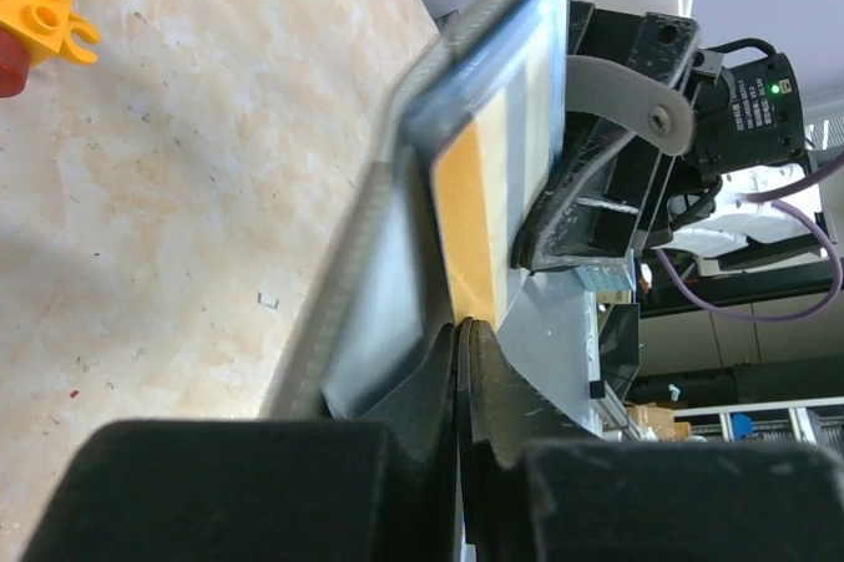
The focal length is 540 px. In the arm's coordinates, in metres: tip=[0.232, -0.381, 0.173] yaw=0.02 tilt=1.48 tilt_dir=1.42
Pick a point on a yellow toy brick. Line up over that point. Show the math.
Yellow toy brick: at (5, 23)
Going straight down, the gripper lands at: (126, 403)
Error right in the image ~ -0.096 m
Error up in the image ~ 0.099 m
Image right, in the arm's axes = (cos(yaw), sin(yaw)) = (cos(0.02), sin(0.02)) = (1.000, 0.020)
Image up, in the arm's axes = (-sin(yaw), cos(yaw)) = (-0.020, 1.000)
Move = error right * image right + error up * image up = -0.096 * (1.000, 0.020) + 0.099 * (-0.020, 1.000) = (-0.098, 0.097) m
Target = tip + move = (0.232, -0.381) + (-0.098, 0.097) = (0.134, -0.284) m
Length of the move = sqrt((-0.098)**2 + 0.097**2) = 0.138 m
Lined up to begin with (within 0.02 m)? 0.138 >= 0.02, so no
